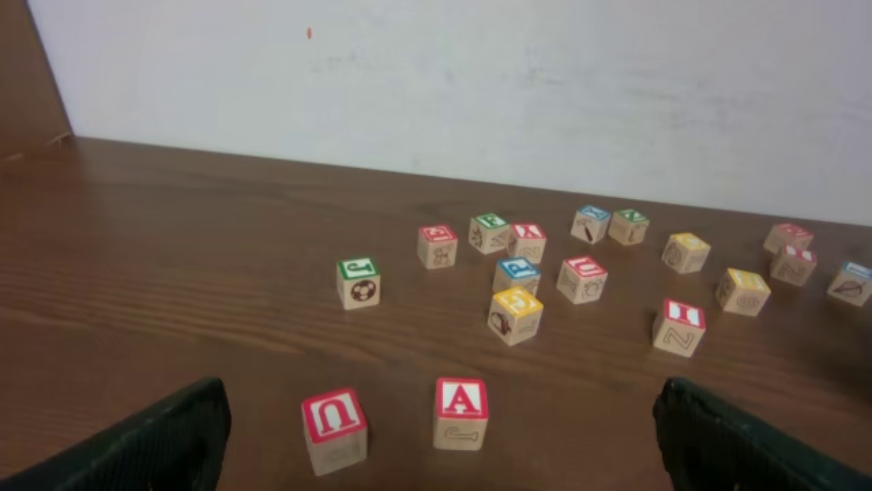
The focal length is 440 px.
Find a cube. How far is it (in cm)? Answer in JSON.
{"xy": [515, 307], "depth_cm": 34.3}
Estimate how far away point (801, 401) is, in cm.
32.7
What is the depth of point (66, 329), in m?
0.320
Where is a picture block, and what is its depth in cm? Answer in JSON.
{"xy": [438, 237], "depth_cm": 41.9}
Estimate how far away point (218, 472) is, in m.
0.095
